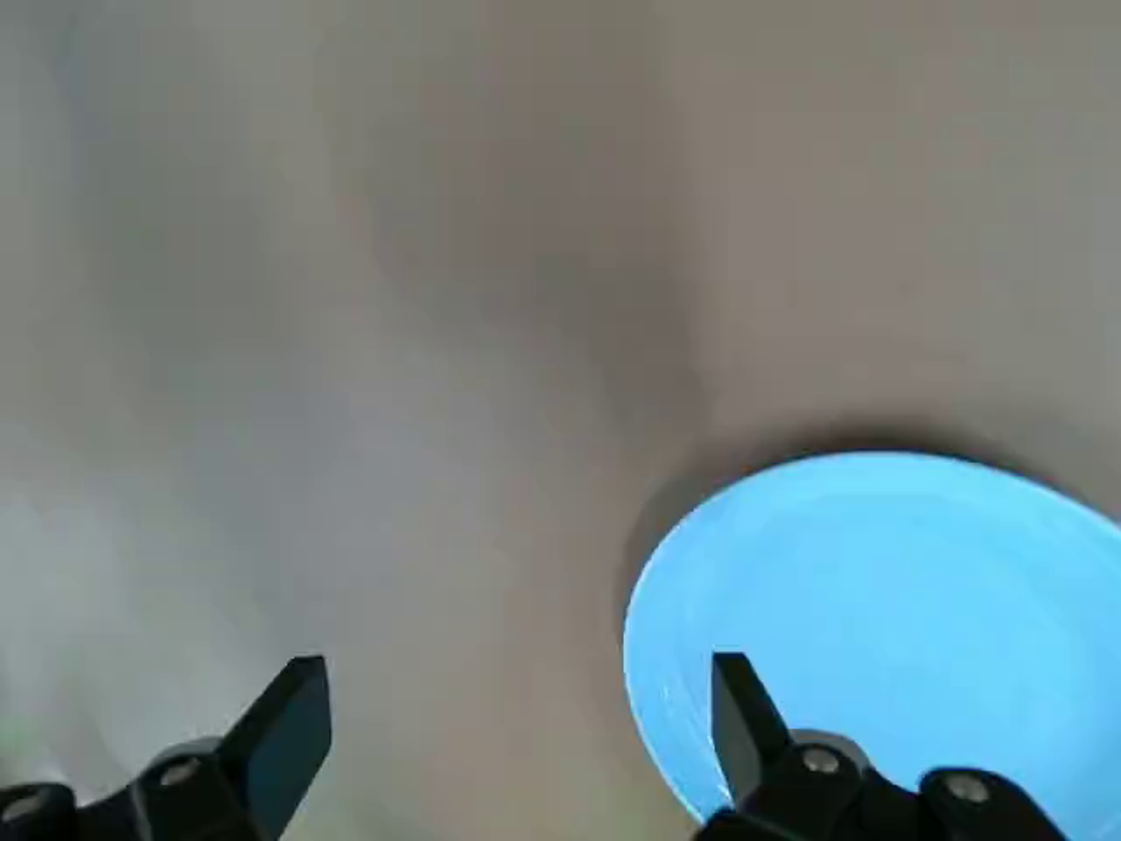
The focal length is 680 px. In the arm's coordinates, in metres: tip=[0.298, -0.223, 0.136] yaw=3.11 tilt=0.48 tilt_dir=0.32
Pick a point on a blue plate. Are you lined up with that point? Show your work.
Blue plate: at (920, 605)
Spot straight below the gripper: (691, 474)
Gap right in the image ≈ 0.088 m
Gap up in the image ≈ -0.035 m
Image right, in the arm's axes = (cos(yaw), sin(yaw)) = (cos(3.11), sin(3.11)) = (-1.000, 0.032)
Image up, in the arm's axes = (-sin(yaw), cos(yaw)) = (-0.032, -1.000)
Move = gap right · image right + gap up · image up = 0.088 · (-1.000, 0.032) + (-0.035) · (-0.032, -1.000) = (-0.087, 0.038) m
Goal = tip + move = (0.298, -0.223) + (-0.087, 0.038) = (0.211, -0.185) m
Distance to move = √((-0.087)² + 0.038²) = 0.095 m
Lined up (within 0.02 m)? 0.095 ≥ 0.02, so no
